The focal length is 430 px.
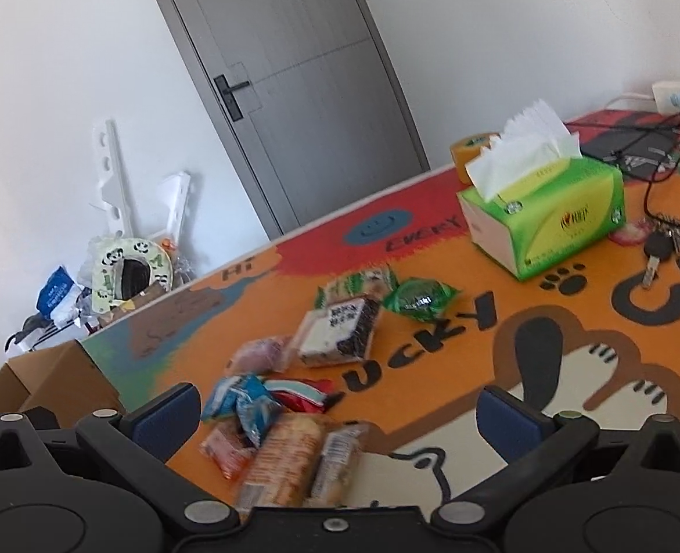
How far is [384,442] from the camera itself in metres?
0.259

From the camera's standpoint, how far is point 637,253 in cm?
30.4

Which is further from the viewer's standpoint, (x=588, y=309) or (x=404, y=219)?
(x=404, y=219)

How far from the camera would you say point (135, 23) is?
156.9cm

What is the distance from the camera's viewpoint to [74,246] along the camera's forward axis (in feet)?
6.219

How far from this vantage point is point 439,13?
3.856 feet

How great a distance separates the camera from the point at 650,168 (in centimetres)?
41.1

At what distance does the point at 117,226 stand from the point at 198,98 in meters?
0.693

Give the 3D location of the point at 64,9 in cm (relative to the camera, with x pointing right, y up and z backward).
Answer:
(-128.9, 126.7, -144.5)

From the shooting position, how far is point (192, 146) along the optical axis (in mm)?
1848

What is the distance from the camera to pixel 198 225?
6.528ft

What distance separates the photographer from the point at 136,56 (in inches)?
64.31

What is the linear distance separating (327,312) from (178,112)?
1.760 m

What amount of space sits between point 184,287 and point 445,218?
414 mm

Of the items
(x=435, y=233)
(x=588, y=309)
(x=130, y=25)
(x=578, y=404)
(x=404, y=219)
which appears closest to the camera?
(x=578, y=404)

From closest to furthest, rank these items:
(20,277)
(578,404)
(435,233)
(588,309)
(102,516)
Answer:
(102,516), (578,404), (588,309), (435,233), (20,277)

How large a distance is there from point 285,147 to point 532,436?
197.3cm

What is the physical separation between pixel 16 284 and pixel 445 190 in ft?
7.642

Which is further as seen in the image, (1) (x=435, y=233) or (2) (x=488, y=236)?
(1) (x=435, y=233)

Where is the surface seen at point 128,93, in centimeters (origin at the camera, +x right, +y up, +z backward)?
(-96.1, 83.7, -169.0)

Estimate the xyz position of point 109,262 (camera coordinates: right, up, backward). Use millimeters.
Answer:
(-959, 60, -1632)

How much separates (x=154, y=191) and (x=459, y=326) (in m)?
1.882

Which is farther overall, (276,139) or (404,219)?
(276,139)
